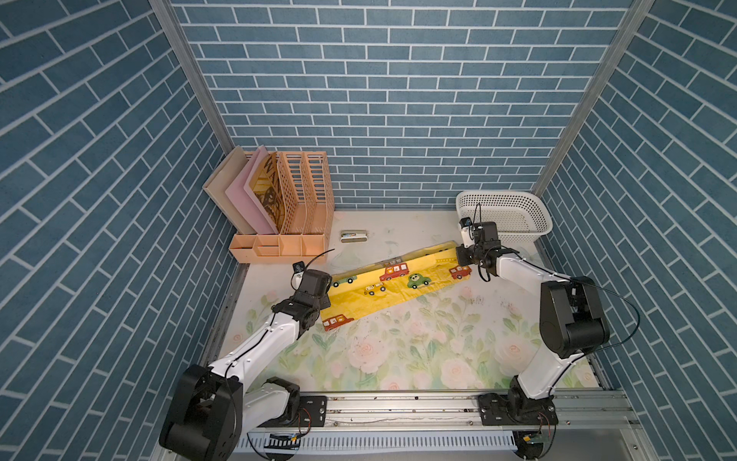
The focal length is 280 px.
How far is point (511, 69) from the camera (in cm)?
83.5
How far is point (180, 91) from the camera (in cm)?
79.0
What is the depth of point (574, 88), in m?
0.877
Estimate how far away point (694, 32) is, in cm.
60.9
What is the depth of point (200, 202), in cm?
87.3
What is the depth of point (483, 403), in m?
0.757
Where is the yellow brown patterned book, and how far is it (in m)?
(268, 184), 1.023 m
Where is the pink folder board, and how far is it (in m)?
(237, 192), 0.905 m
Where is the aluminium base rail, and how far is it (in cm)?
(558, 410), 76.6 cm
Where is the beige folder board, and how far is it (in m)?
(218, 184), 0.902 m
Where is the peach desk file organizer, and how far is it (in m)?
(301, 235), 1.023 m
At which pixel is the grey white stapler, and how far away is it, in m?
(346, 236), 1.112 m
